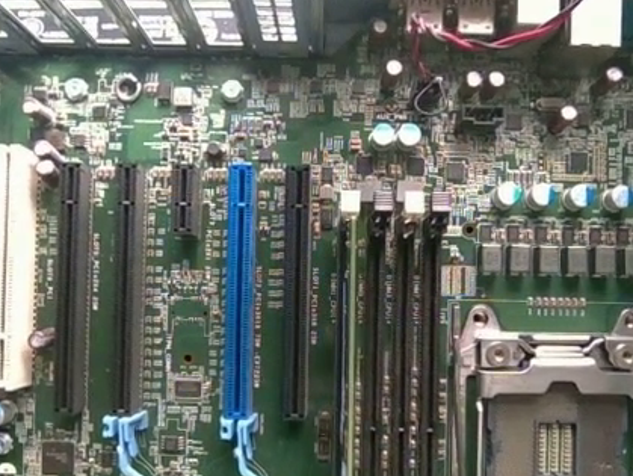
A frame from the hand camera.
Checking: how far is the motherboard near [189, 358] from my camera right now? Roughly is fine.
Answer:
about 22 centimeters
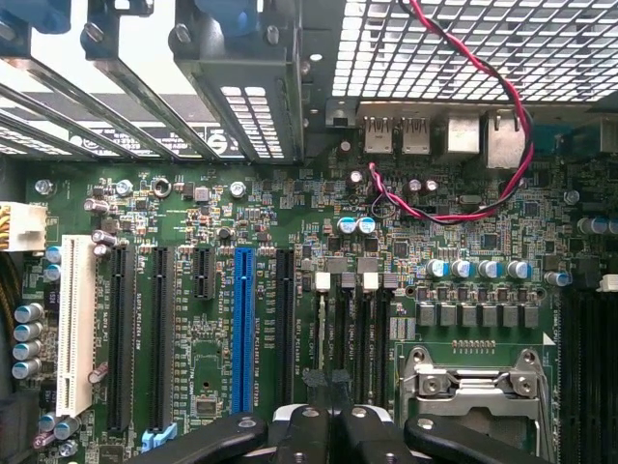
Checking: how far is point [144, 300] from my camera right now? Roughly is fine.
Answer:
about 19 centimeters
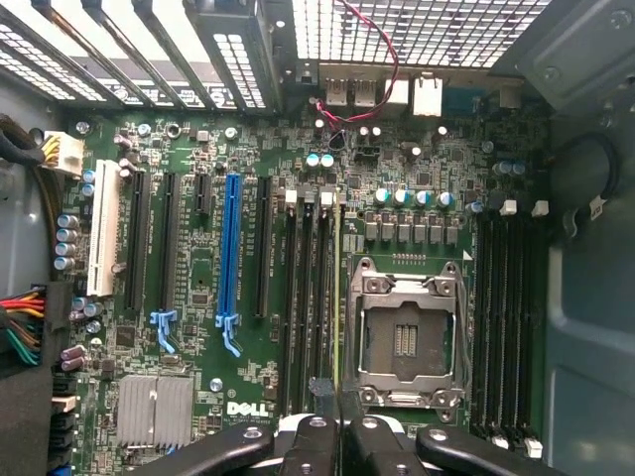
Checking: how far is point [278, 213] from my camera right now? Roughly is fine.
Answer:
about 26 centimeters
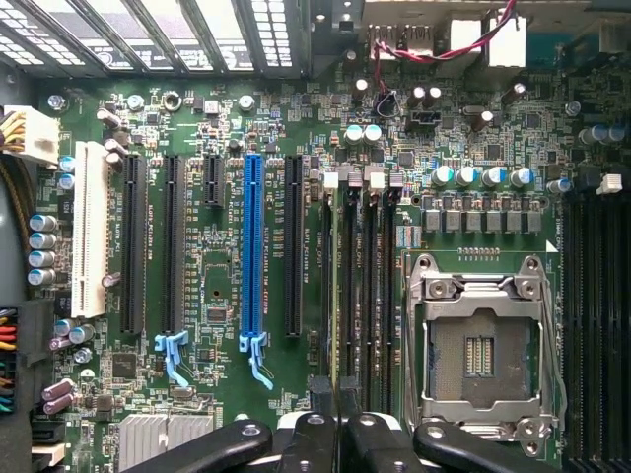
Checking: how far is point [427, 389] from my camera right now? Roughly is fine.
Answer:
about 20 centimeters
